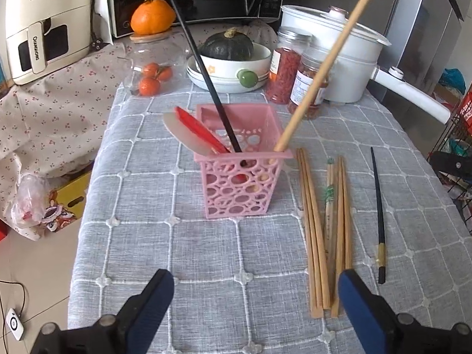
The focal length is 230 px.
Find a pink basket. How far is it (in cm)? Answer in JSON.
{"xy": [234, 191], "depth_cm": 21.0}
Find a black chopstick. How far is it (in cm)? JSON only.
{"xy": [378, 191], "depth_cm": 29.8}
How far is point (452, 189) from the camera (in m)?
0.414
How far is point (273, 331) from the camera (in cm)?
18.5
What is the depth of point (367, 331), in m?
0.073
